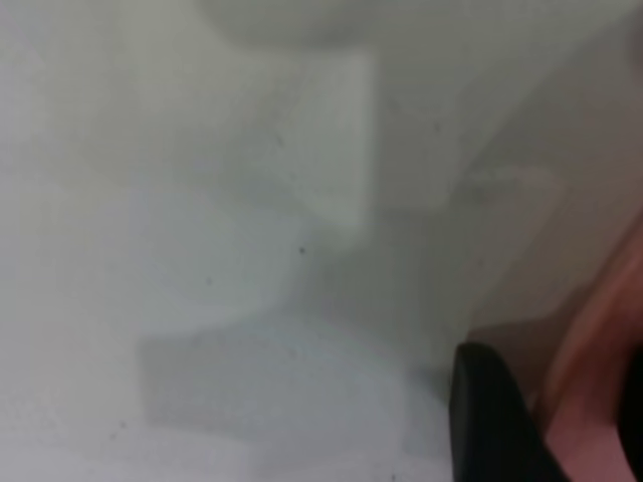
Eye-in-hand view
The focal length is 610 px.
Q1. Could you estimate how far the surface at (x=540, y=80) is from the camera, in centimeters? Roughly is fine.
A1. ~11cm

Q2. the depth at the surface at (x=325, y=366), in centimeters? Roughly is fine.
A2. ~13cm

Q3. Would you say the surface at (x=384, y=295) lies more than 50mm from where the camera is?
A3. yes

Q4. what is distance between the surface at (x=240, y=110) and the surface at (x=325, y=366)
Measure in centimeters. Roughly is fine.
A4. ~5cm

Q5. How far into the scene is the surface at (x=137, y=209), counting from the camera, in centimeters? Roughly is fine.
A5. ~12cm

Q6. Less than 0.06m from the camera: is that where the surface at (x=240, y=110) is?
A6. no

